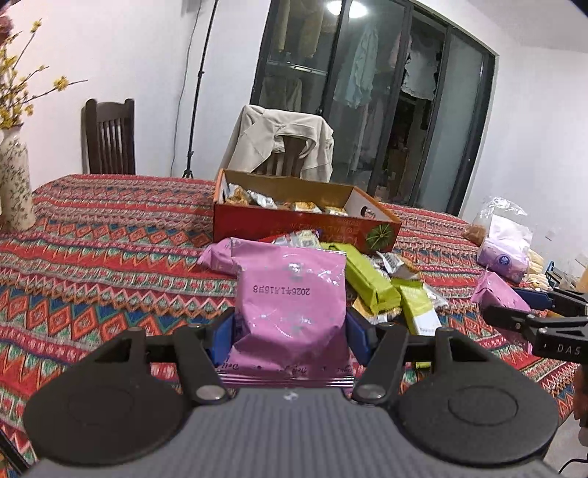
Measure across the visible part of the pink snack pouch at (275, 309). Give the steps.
Real size: about 5.6 cm
Opposite edges: (235, 311), (346, 306)
Size in the image = sqrt((346 - 235)^2 + (311 - 306)^2) = 111 px
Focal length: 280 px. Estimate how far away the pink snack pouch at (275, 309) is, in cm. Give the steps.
Distance from the camera = focal length * real size / size in the image = 280 * 5.6 / 111 = 14.1 cm
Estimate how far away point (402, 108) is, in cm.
278.4
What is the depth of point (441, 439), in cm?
3.9
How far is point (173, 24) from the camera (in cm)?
105.9
